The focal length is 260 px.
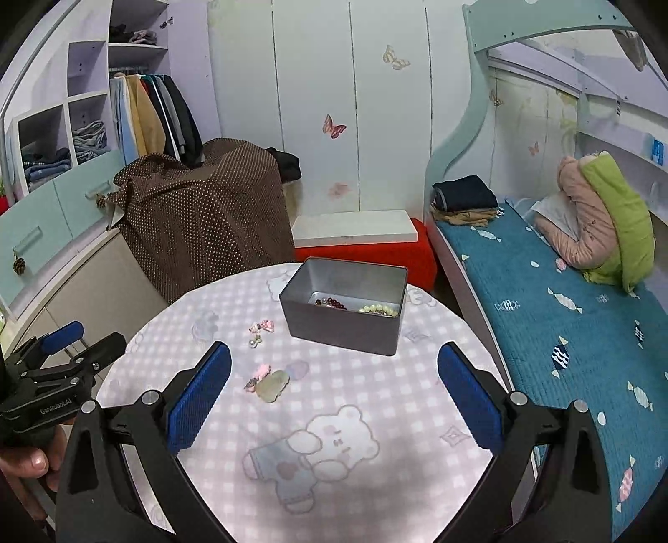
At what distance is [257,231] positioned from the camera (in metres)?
0.905

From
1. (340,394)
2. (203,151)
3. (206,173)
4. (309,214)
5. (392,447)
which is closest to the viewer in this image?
(392,447)

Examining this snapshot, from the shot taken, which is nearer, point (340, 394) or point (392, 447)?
point (392, 447)

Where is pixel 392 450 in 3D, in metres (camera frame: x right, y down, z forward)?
(0.057, 0.172, 0.200)

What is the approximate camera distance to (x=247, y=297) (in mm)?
416

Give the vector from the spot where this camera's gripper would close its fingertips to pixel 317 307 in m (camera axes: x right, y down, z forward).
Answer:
(-0.019, 0.003, 0.156)

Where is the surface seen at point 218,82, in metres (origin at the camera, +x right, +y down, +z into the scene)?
(-0.625, -1.030, 1.016)

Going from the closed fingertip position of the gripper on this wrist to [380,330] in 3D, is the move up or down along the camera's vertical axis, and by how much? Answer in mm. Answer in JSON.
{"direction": "down", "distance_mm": 27}

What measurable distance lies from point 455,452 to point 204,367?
0.238 m

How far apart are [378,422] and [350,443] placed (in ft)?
0.120

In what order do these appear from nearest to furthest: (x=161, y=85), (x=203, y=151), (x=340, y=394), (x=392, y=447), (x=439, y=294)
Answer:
(x=392, y=447) → (x=340, y=394) → (x=161, y=85) → (x=203, y=151) → (x=439, y=294)

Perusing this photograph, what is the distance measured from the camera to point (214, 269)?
29.48 inches

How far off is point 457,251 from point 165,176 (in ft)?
4.208

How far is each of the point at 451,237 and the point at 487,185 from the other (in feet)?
1.834

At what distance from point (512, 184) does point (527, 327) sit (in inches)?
42.54

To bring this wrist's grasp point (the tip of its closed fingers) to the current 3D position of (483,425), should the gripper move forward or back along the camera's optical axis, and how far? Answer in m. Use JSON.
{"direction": "back", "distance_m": 0.066}

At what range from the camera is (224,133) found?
1.196m

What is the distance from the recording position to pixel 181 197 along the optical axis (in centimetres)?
65.6

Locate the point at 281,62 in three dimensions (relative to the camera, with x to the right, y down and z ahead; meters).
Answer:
(-0.268, -1.071, 0.979)

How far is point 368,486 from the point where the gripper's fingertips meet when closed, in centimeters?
16.6

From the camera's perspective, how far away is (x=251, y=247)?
85.5 centimetres

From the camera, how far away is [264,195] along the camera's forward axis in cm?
92.1

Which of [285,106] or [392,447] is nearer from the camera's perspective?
[392,447]

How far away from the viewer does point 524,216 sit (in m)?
1.149

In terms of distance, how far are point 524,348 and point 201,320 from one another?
30.62 inches

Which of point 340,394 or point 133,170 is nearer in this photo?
point 340,394

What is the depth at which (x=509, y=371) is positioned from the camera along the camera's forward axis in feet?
1.739
